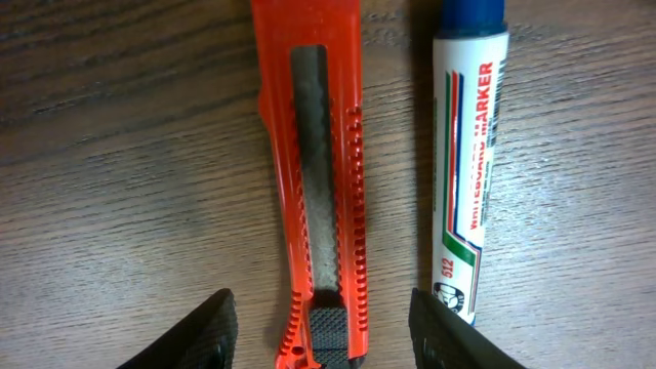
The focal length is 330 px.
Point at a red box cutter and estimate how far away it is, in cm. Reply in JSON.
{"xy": [297, 24], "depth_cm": 7.5}
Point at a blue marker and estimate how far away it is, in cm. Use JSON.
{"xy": [469, 42], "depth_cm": 7.1}
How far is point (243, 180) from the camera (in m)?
0.104
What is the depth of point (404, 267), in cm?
12.0
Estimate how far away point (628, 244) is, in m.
0.115
